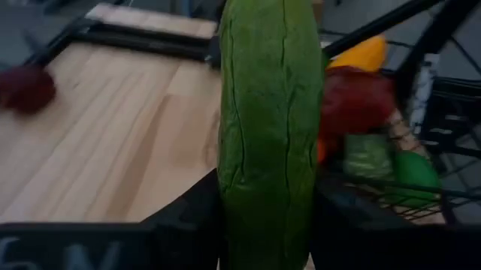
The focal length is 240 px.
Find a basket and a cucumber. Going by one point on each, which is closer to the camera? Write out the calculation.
Basket: at (443, 97), depth ≈ 52.4 cm
Cucumber: at (267, 127), depth ≈ 7.3 cm
Depths: 7.3 < 52.4
Closer to the camera: cucumber
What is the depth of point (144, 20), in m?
0.62
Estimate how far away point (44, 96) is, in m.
0.40
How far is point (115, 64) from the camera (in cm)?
50.4
